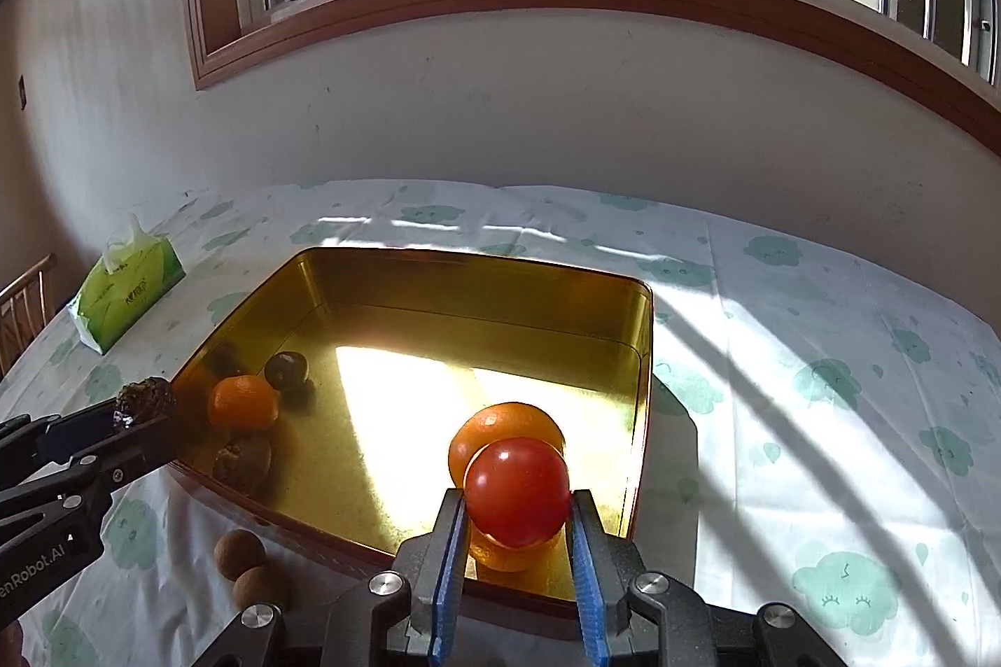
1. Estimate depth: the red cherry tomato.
I'd say 10.5 cm.
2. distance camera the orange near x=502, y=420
The depth is 14.5 cm.
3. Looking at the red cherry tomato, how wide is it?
About 2.7 cm, judging by the image.
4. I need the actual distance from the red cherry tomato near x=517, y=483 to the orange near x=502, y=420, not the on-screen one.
4.2 cm or so.
